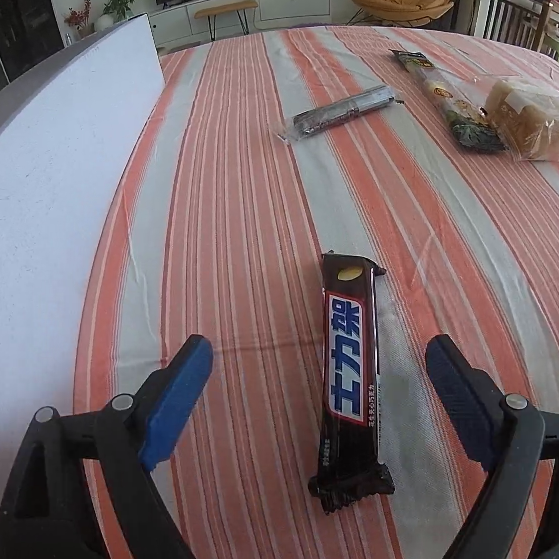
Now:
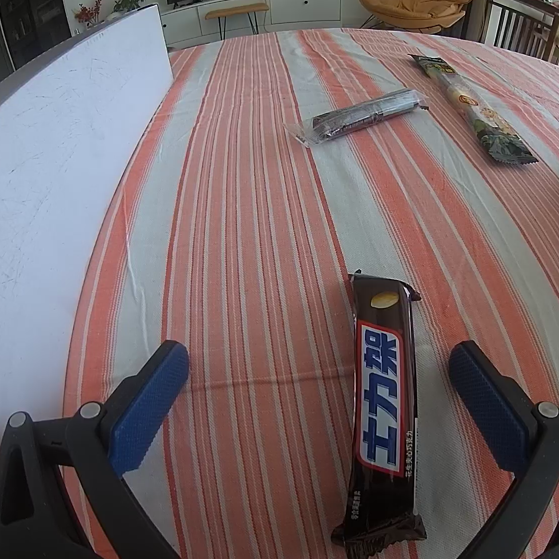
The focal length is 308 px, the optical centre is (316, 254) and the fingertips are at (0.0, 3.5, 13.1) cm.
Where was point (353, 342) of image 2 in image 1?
[323, 310]
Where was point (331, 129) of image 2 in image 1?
[309, 126]
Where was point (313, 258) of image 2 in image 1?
[291, 241]
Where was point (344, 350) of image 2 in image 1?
[317, 319]
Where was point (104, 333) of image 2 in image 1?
[110, 315]
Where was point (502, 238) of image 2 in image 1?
[468, 219]
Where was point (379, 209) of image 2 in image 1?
[352, 197]
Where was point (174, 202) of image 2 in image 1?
[170, 197]
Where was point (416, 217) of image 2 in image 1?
[386, 203]
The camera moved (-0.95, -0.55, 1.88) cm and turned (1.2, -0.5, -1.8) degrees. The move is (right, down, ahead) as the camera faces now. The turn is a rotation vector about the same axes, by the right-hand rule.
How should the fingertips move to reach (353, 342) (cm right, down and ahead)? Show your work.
In image 1: (323, 310)
Lens distortion: small
Without the rotation = (323, 310) rotated by (-1.2, 0.5, 1.8) degrees = (324, 317)
Shift in x = 324 - 353 = -29 px
Pixels from centre = 324 - 316 = 8 px
Depth = (focal length * move right - pixels from centre * move ahead) / shift = (308 * (-0.95) - 8 * 1.88) / (-29) = (-292.6 - 15.04) / (-29) = -307.64 / (-29) = 10.6 cm
Right of the camera = (x - centre x) * depth / focal length = (353 - 316) * 10.6 / 308 = 1.3 cm
Down from the camera = (y - centre y) * depth / focal length = (342 - 254) * 10.6 / 308 = 3.0 cm
From the fingertips = (right, down, depth) - fingertips = (1.3, 3.0, 10.6) - (0.0, 3.5, 13.1) = (1.3, -0.5, -2.5) cm
Between the fingers? maybe
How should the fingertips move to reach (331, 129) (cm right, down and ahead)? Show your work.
In image 1: (309, 126)
Lens distortion: small
Without the rotation = (309, 126) rotated by (-1.2, 0.5, 1.8) degrees = (316, 133)
Shift in x = 316 - 331 = -15 px
Pixels from centre = 316 - 316 = 0 px
Depth = (focal length * move right - pixels from centre * move ahead) / shift = (308 * (-0.95) - 0 * 1.88) / (-15) = (-292.6 - 0) / (-15) = -292.6 / (-15) = 19.5 cm
Right of the camera ~ 1.0 cm
Down from the camera ~ -8.4 cm
From the fingertips = (right, down, depth) - fingertips = (1.0, -8.4, 19.5) - (0.0, 3.5, 13.1) = (1.0, -11.9, 6.4) cm
Between the fingers? no
